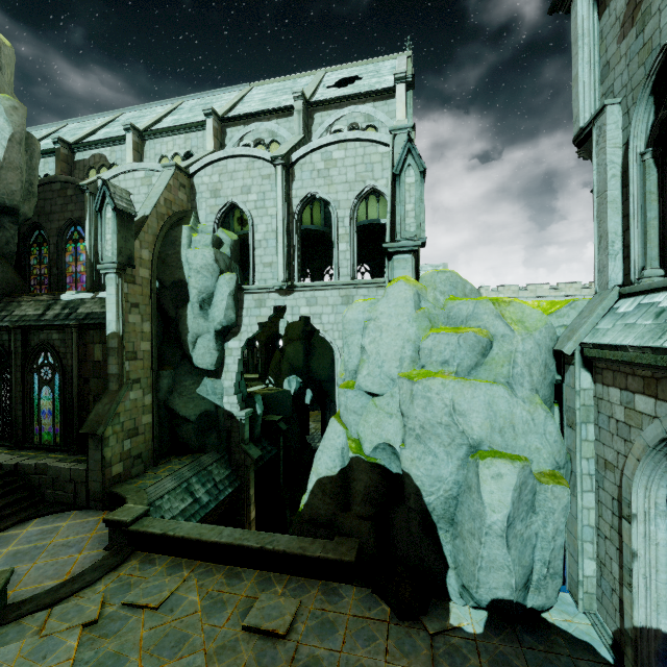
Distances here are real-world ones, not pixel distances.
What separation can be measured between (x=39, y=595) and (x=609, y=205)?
16992mm

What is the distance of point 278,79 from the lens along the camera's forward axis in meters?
25.5

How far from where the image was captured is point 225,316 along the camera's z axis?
54.5ft

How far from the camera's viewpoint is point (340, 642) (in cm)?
722

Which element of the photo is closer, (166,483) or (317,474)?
(317,474)

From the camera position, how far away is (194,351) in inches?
659

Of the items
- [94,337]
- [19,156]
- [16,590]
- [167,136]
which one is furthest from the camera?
[167,136]

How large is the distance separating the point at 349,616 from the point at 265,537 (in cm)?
314

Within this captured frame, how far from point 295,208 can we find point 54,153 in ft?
69.8

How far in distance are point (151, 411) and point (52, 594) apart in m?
7.53

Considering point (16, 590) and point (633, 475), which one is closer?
point (633, 475)

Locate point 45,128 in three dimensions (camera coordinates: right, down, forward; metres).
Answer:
(-26.38, -18.75, 30.53)

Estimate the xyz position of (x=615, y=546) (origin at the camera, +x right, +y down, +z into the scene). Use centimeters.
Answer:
(585, 443, 693)

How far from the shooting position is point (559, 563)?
7160 millimetres

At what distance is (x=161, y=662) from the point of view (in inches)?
268

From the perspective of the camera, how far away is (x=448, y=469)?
7926 millimetres

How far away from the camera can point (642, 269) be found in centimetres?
703

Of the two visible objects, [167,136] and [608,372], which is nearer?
[608,372]

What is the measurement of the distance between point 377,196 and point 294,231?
14899 mm

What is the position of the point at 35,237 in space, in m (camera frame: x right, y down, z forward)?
(-18.67, -6.05, 20.92)

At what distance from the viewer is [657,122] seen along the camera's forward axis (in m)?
6.69

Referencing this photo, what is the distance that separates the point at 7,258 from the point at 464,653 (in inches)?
1011

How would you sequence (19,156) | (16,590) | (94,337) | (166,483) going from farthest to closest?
1. (19,156)
2. (94,337)
3. (166,483)
4. (16,590)
